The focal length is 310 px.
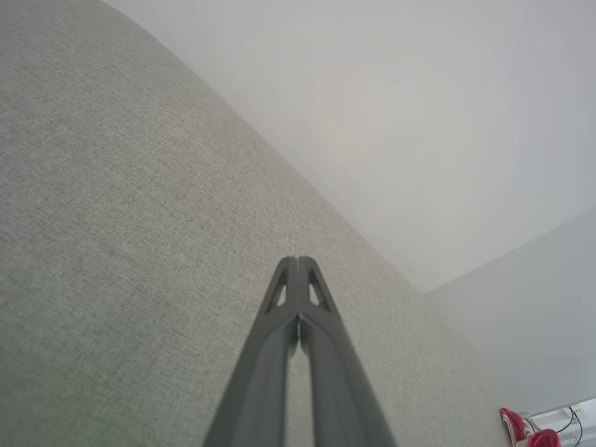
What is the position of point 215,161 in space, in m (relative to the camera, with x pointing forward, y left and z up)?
(0.293, 0.080, 0.060)

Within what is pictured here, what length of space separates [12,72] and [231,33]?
1.345 ft

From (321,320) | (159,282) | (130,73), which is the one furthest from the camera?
(130,73)

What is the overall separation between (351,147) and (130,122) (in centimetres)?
45.4

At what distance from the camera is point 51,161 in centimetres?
17.7

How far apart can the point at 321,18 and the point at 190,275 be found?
0.495m

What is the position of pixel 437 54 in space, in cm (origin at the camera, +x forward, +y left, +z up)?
(50.3, -24.2, 29.3)

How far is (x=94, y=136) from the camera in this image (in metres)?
0.210

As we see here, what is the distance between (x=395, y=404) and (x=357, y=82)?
504 millimetres

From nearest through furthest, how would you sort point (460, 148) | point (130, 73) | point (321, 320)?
point (321, 320), point (130, 73), point (460, 148)

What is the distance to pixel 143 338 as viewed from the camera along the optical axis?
6.31 inches

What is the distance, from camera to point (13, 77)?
7.63 inches

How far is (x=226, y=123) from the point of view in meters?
0.367

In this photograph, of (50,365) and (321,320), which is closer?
(321,320)

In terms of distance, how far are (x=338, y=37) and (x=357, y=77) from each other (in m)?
0.075

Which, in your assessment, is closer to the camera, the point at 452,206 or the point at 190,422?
the point at 190,422

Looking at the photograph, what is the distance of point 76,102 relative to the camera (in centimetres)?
21.9

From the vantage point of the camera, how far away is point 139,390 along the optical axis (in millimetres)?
148

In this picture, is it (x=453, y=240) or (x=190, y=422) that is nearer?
(x=190, y=422)

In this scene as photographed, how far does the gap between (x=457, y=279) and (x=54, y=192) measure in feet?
2.757

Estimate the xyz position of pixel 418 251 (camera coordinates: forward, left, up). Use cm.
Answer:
(74.8, -29.9, -6.9)

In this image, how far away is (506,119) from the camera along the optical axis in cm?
54.8

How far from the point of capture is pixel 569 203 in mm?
627
